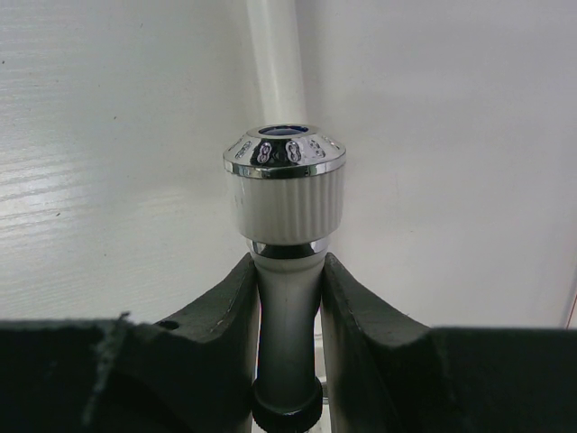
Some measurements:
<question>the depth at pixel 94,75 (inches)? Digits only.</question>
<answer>7.1</answer>
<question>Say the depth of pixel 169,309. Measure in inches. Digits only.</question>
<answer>9.7</answer>
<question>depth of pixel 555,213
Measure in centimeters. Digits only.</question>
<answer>39.0</answer>
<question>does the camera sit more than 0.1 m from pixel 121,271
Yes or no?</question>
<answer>yes</answer>
